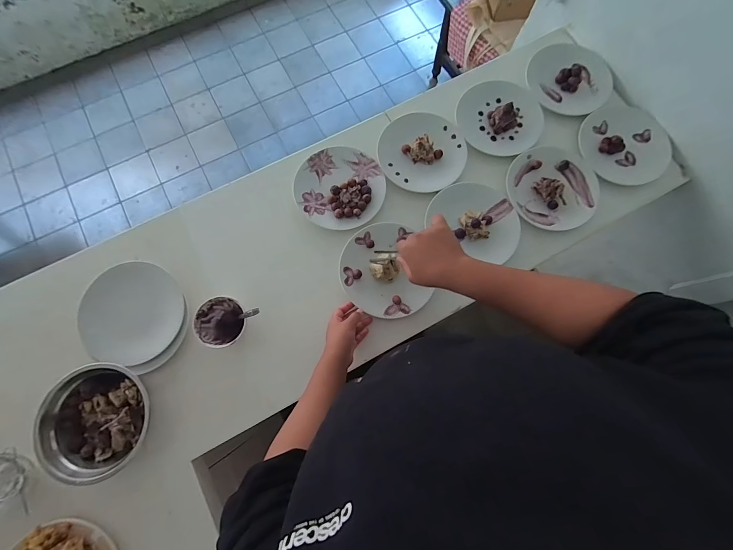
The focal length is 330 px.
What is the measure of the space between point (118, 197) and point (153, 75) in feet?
2.589

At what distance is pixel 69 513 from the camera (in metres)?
0.589

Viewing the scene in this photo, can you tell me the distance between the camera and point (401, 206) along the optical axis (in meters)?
0.736

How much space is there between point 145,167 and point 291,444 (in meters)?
1.880

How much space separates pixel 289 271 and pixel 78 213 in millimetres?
1588

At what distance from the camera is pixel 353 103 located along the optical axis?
182.6cm

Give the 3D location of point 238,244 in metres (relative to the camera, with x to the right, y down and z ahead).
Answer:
(-0.300, -0.071, 0.760)

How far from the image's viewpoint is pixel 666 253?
38.58 inches

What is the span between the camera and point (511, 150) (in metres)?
0.775

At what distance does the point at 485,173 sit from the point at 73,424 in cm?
98.8

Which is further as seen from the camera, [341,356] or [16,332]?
[16,332]

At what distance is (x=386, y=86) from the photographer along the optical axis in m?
1.874

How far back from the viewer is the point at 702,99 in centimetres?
71.6

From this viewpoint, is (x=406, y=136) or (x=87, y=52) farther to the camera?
(x=87, y=52)

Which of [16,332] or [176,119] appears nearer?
[16,332]

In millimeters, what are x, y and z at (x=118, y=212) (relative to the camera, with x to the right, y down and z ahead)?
(-1272, -320, 1668)

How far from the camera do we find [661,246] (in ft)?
3.243

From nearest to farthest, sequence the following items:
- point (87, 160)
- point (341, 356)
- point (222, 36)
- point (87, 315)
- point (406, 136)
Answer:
point (341, 356)
point (87, 315)
point (406, 136)
point (87, 160)
point (222, 36)

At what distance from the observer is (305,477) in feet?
0.916

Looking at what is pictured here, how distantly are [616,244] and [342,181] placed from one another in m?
0.990

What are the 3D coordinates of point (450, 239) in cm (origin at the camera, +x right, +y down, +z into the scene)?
(12.5, -5.3, 48.0)

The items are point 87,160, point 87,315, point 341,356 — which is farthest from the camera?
point 87,160

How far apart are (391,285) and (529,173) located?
427 millimetres
